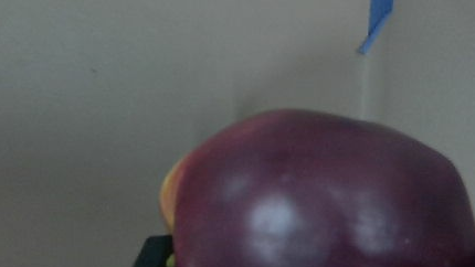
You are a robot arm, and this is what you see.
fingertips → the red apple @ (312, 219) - 4 centimetres
